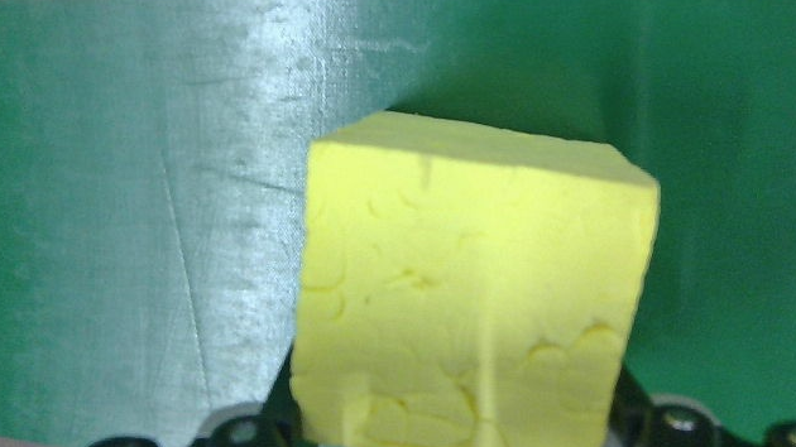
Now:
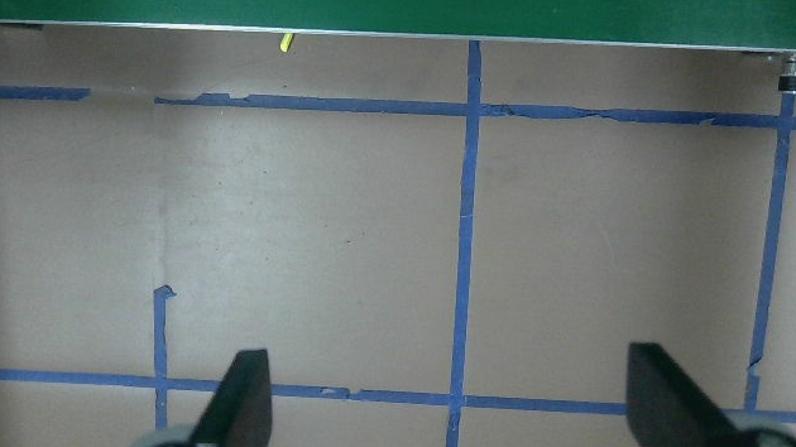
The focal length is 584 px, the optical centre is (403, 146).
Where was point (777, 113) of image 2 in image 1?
out of view
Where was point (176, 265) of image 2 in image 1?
out of view
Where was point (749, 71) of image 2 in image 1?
out of view
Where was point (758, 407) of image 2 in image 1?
out of view
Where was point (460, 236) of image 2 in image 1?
out of view
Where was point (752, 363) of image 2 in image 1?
out of view
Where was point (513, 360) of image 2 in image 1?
out of view
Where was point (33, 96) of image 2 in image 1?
out of view
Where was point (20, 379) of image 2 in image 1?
out of view
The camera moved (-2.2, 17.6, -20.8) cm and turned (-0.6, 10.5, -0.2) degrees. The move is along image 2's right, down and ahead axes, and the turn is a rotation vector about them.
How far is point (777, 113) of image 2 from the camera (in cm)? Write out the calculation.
Match in image 1: out of view, so can't triangulate
Depth by eye ≈ 44.8 cm
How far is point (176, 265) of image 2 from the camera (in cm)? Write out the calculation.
Match in image 1: out of view, so can't triangulate
Depth by eye ≈ 48.0 cm
